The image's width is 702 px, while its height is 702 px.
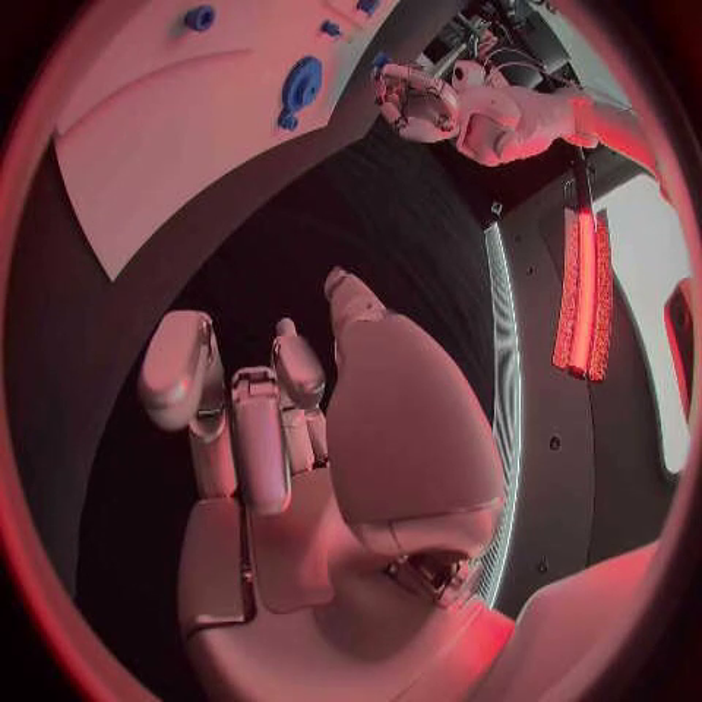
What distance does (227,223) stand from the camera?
0.246 meters

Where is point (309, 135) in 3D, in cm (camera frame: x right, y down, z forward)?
(-6.6, -31.5, 27.6)

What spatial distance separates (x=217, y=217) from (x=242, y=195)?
4.9cm

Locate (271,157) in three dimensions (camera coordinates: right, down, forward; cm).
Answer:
(-11.1, -23.2, 23.0)

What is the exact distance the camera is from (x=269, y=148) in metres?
0.210

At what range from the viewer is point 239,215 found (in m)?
0.267

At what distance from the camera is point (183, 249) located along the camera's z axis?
0.589 feet

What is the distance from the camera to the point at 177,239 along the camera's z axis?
15.9cm

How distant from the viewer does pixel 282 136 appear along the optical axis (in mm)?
213

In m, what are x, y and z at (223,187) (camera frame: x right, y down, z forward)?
(-0.148, -0.158, 0.181)

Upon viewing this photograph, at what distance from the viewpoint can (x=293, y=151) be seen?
276 millimetres

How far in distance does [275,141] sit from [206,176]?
0.120 m

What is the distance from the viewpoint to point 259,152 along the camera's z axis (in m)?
0.197

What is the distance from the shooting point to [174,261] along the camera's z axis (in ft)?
0.572
